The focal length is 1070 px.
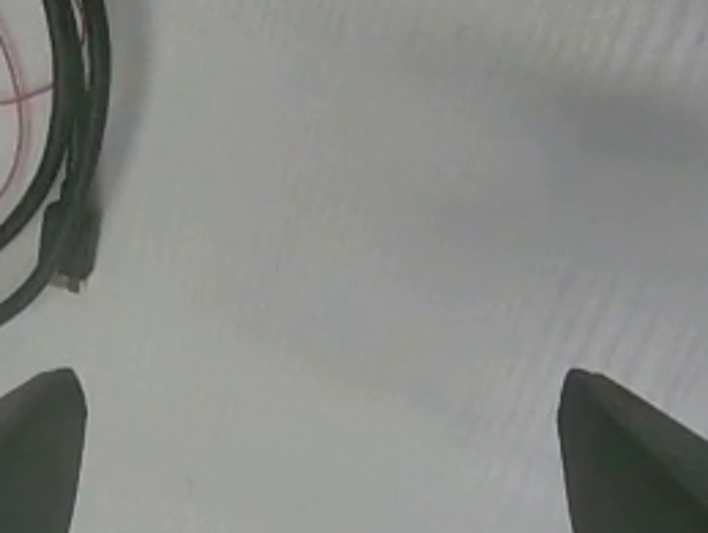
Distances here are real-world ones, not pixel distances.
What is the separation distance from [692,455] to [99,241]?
0.223 m

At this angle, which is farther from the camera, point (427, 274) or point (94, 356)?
point (94, 356)

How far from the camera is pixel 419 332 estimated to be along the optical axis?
27.6cm

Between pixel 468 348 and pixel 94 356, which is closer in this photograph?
pixel 468 348

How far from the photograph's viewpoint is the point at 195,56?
28.3 cm

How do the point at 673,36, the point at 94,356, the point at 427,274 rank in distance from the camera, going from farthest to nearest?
the point at 94,356 > the point at 427,274 > the point at 673,36

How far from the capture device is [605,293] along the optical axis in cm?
25.8

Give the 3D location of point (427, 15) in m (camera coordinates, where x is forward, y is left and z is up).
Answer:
(0.260, -0.018, 0.061)

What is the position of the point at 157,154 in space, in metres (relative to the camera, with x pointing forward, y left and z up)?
(0.292, 0.054, 0.031)

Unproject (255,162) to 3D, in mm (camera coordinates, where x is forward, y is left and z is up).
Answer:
(283, 26, 27)

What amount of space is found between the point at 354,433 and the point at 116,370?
2.94 inches

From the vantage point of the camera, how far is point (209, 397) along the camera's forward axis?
302mm

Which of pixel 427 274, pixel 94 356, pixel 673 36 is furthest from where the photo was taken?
pixel 94 356

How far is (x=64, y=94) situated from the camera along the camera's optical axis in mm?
284

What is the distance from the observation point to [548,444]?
10.64 inches

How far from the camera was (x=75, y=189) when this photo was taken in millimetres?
292

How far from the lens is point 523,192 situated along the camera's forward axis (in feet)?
0.854

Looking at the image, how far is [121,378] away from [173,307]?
0.096ft

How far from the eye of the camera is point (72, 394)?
0.148m

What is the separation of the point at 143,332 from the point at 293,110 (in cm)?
7.9

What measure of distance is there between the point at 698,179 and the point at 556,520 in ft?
0.306

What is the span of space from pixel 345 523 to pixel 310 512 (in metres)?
0.011
